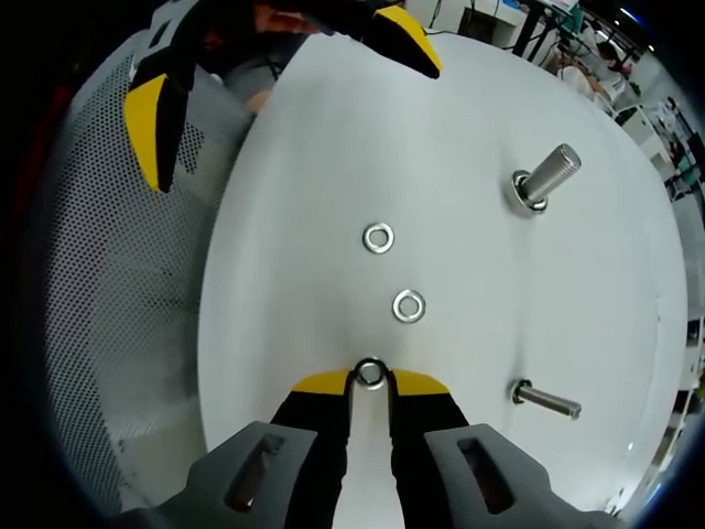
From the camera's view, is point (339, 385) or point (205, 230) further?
point (205, 230)

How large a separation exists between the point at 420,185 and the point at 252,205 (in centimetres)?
11.8

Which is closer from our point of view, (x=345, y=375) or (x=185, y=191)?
(x=345, y=375)

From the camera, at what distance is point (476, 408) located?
0.12 metres

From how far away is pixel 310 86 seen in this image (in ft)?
0.59

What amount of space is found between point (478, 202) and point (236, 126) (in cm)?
21.6

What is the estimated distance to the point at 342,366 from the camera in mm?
127

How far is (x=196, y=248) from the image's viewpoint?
0.17 m

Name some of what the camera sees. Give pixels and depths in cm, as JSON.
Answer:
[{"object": "washer", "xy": [372, 374], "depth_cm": 12.5}]

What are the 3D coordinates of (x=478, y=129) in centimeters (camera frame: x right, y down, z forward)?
(10.6, -12.6, 16.4)

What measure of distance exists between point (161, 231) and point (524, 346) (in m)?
0.29

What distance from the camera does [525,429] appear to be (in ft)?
0.37

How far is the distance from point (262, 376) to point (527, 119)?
1.136 feet

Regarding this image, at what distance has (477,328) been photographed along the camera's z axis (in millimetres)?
130

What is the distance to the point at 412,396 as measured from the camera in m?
0.08

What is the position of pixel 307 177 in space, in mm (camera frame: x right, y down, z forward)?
(-37, -64, 153)

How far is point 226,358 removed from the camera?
0.13 meters

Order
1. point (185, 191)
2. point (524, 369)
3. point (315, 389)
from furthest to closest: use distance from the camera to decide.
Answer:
point (185, 191) > point (524, 369) > point (315, 389)
